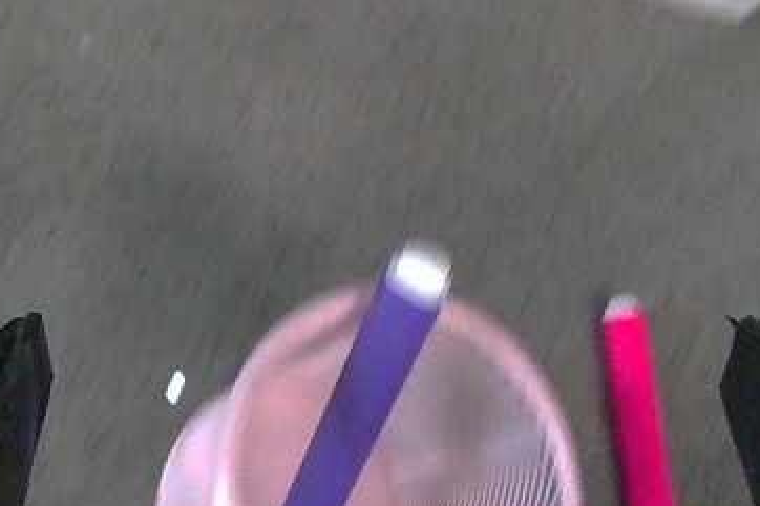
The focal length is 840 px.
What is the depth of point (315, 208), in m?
0.324
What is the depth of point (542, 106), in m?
0.391
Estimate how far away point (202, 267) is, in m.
0.297
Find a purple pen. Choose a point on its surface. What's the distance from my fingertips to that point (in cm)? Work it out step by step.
Where the fingertips would meet: at (375, 352), depth ≈ 10.2 cm
Purple pen: at (412, 290), depth ≈ 18.0 cm
Ahead = object depth − fingertip depth = 18.0 − 10.2 = 7.8 cm
Right of the fingertips ≈ 1.5 cm
Down from the fingertips ≈ 0.3 cm
Total distance = √(ahead² + right² + down²) = √(7.8² + 1.5² + 0.3²) = 7.9 cm
